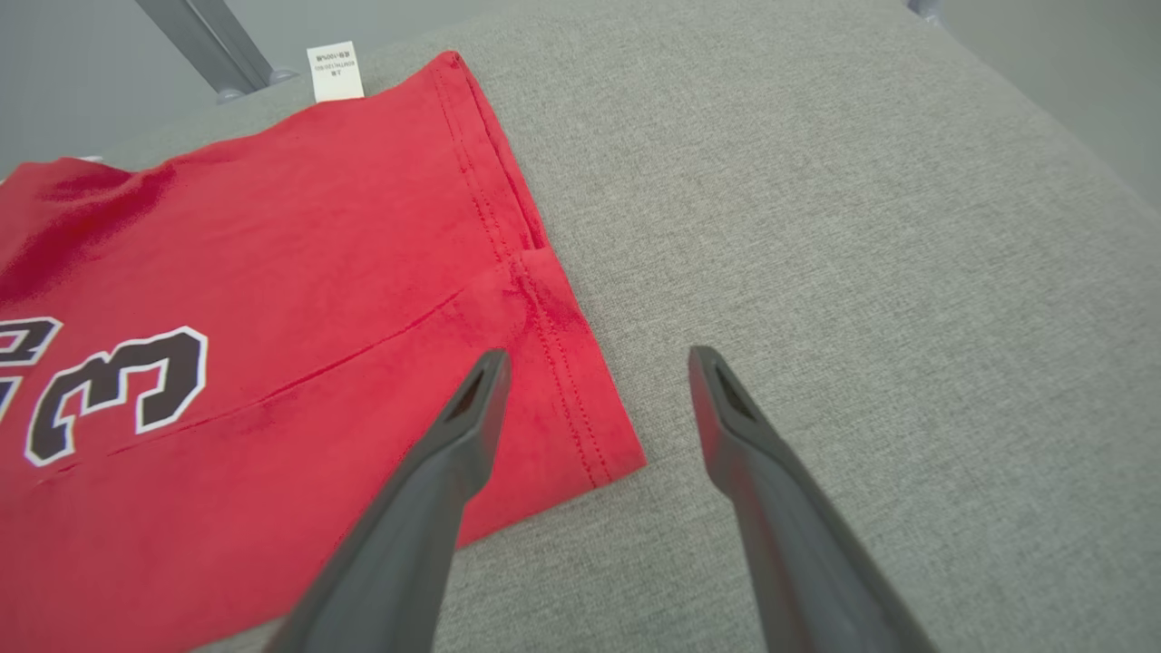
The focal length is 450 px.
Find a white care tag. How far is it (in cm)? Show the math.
Position in the image: (332, 60)
Opposite edges: (330, 45), (340, 99)
Size in the image = √((340 − 330)² + (99 − 45)²) = 55 px
Real size ≈ 3.1 cm
Distance = focal length × real size ÷ size in the image = 450 × 3.1 ÷ 55 = 25.4 cm
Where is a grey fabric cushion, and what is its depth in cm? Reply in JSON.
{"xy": [824, 209], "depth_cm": 19.0}
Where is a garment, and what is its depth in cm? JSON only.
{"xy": [264, 288], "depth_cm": 18.9}
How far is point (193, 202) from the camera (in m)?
0.22
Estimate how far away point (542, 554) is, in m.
0.14
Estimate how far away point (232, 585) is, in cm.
13.9
